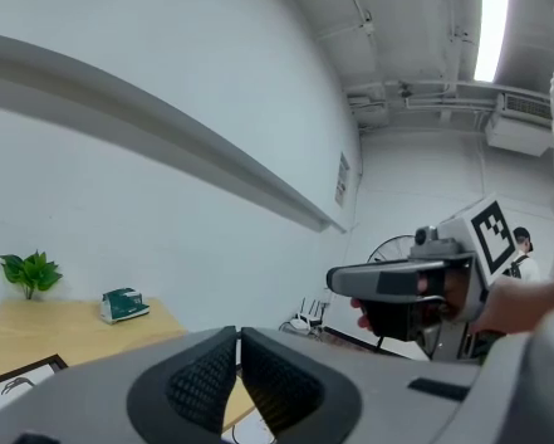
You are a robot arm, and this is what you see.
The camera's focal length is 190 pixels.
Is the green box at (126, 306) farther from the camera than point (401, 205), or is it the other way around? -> point (401, 205)
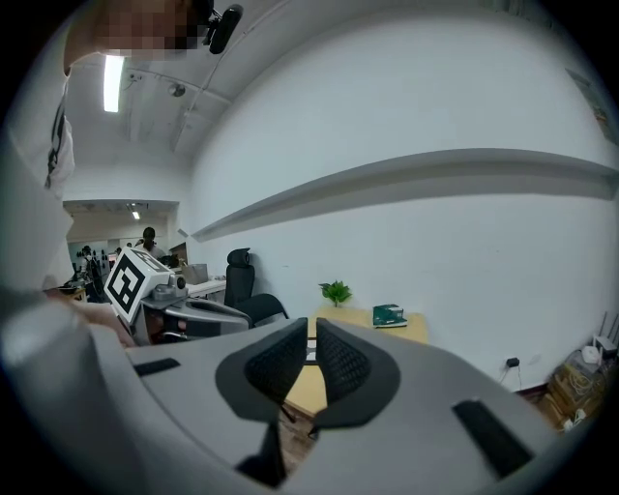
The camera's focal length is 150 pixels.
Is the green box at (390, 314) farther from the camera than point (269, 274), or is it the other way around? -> point (269, 274)
